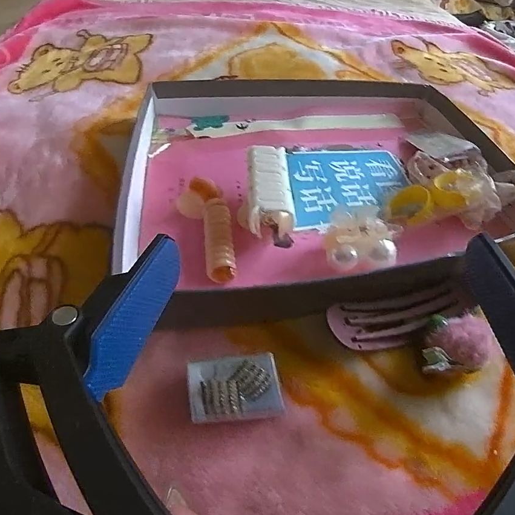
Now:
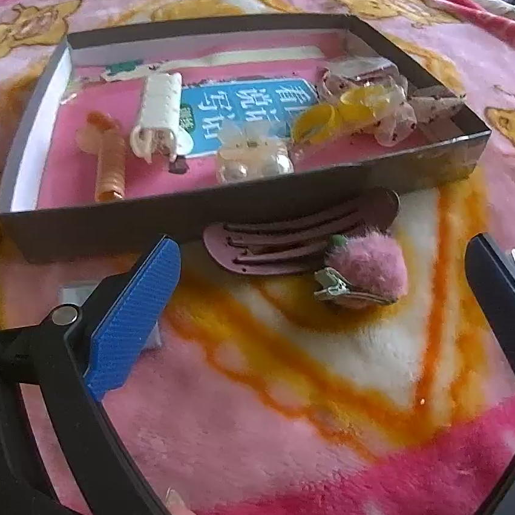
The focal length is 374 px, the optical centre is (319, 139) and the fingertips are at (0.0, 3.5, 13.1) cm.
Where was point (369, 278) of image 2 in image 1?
[466, 354]
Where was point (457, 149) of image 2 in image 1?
out of view
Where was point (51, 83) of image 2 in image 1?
[141, 136]
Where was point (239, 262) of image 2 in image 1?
[356, 340]
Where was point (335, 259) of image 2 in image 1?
[439, 339]
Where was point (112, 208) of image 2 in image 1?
[245, 293]
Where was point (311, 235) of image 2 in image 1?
[411, 314]
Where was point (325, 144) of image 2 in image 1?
[420, 226]
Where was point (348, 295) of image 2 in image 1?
[448, 369]
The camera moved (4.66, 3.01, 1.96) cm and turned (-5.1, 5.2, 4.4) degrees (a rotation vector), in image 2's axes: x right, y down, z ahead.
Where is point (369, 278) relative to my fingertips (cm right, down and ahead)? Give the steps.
Same point in image 1: (466, 354)
Lens distortion: too large to triangulate
Estimated depth ≈ 15.5 cm
Right of the camera ≈ 2.2 cm
Down from the camera ≈ 6.1 cm
Offset = (right, down, depth) - fingertips = (2.2, 6.1, 15.5) - (0.0, 3.5, 13.1) = (2.2, 2.6, 2.4) cm
Between the fingers? no
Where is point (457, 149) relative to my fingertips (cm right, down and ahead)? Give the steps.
Same point in image 1: out of view, so can't triangulate
Estimated depth ≈ 22.5 cm
Right of the camera ≈ 8.7 cm
Down from the camera ≈ 0.6 cm
Offset = (right, down, depth) - fingertips = (8.7, 0.6, 22.5) - (0.0, 3.5, 13.1) = (8.7, -2.9, 9.4) cm
Between the fingers? no
